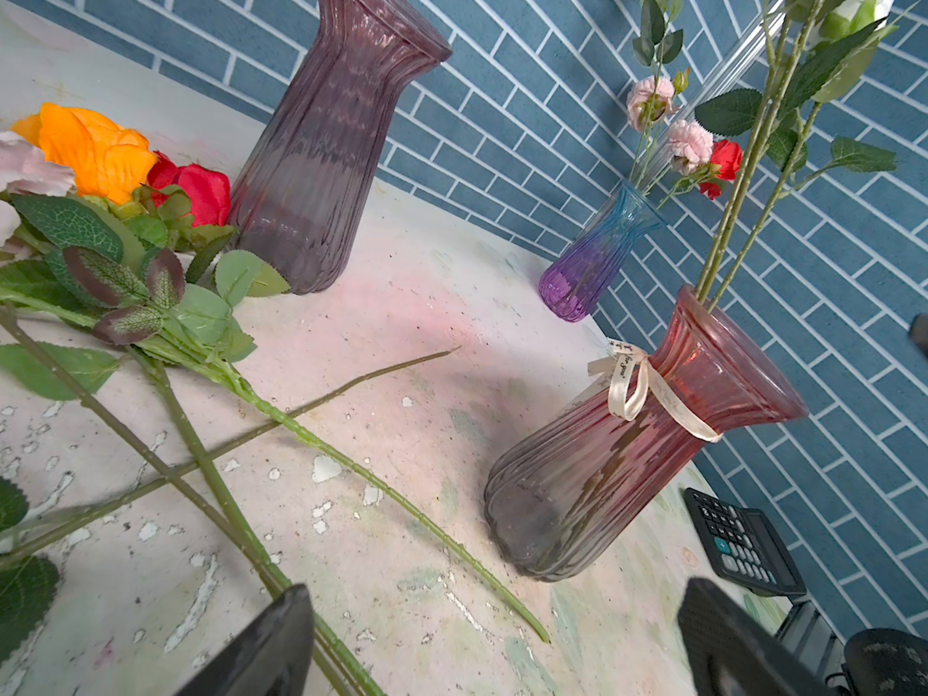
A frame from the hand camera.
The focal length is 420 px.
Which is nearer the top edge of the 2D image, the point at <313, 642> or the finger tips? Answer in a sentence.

The finger tips are closer to the top edge than the point at <313, 642>.

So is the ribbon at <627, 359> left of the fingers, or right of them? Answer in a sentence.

Relative to the gripper, the ribbon at <627, 359> is on the right.

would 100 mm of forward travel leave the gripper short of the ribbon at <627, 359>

yes

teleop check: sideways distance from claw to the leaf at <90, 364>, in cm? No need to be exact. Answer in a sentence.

To be in line with the leaf at <90, 364>, the fingertips should slide 22 cm left.

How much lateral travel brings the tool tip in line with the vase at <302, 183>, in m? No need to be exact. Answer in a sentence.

Centering the tool tip on the vase at <302, 183> calls for a sideways translation of 0.14 m left.

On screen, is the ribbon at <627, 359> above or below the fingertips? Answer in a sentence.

The ribbon at <627, 359> appears above the fingertips in the picture.

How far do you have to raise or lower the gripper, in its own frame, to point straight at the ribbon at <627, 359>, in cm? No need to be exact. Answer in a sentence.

The up/down move of the end effector in its own frame that lines it up with the ribbon at <627, 359> is 3 cm down.

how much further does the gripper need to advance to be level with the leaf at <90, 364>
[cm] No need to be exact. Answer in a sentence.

Only counting the approach direction, the leaf at <90, 364> is forward of the fingertip plane by 14 cm.

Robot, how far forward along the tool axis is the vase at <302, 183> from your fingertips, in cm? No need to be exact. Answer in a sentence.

The approach-axis offset between the TCP and the vase at <302, 183> is 27 cm.

